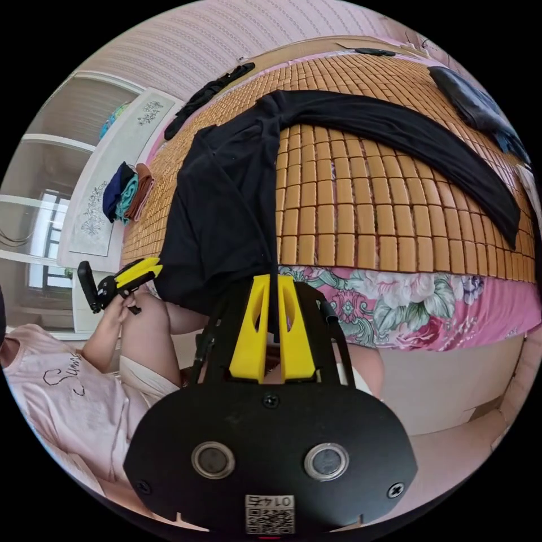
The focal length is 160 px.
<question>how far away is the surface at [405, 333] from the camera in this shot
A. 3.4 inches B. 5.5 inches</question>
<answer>B</answer>
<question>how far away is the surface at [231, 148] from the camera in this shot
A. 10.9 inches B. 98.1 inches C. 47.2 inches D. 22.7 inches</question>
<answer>A</answer>
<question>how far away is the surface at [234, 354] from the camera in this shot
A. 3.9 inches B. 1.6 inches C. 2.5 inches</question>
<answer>C</answer>
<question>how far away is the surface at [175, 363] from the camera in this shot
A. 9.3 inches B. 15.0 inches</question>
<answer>B</answer>
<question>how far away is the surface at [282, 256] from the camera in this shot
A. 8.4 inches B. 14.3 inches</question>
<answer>A</answer>
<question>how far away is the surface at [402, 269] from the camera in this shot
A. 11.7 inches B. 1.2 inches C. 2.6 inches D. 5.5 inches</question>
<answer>D</answer>
